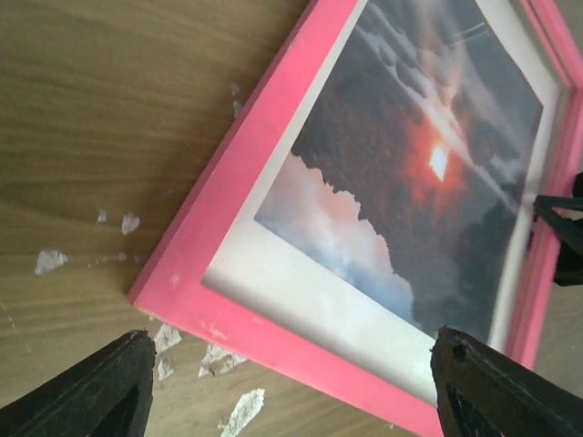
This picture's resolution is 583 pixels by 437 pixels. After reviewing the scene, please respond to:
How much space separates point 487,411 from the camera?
0.068 m

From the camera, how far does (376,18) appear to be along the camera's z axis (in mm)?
256

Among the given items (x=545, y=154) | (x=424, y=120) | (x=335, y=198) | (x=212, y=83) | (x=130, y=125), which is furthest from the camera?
(x=545, y=154)

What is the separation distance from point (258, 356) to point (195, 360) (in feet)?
0.103

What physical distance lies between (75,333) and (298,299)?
0.114 meters

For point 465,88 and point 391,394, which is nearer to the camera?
point 391,394

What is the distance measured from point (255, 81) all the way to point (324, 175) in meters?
0.069

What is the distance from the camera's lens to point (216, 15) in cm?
18.9

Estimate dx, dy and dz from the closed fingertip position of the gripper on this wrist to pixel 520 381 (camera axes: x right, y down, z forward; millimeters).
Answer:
(41, -5, -31)

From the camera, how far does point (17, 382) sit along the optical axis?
0.136m

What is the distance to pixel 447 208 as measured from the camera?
0.304 metres

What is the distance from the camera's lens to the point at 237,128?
181mm

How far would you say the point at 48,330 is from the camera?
14.2 cm

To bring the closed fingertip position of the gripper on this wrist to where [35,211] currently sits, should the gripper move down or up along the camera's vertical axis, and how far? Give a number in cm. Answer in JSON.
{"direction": "up", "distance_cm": 3.8}

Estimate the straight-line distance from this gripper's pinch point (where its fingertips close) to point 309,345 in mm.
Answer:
111

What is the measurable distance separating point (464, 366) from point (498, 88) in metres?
0.368

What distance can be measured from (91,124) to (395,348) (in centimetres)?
23.8

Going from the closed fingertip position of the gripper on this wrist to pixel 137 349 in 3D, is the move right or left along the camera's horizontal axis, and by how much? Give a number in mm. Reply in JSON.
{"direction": "left", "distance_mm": 37}

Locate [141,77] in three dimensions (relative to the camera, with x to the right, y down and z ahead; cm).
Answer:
(-7.0, -6.8, 16.6)

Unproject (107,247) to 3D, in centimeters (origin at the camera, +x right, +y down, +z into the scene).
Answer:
(-8.0, 1.1, 15.6)

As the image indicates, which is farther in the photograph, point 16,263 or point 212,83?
point 212,83

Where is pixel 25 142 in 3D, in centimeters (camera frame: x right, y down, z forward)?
(-10.4, -3.2, 13.9)

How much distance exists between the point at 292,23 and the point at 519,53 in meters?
0.298

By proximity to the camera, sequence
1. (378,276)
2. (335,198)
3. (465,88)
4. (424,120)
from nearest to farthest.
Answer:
(335,198) < (378,276) < (424,120) < (465,88)

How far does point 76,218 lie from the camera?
14.9 cm

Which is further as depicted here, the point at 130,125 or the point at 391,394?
the point at 391,394

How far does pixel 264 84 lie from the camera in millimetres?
191
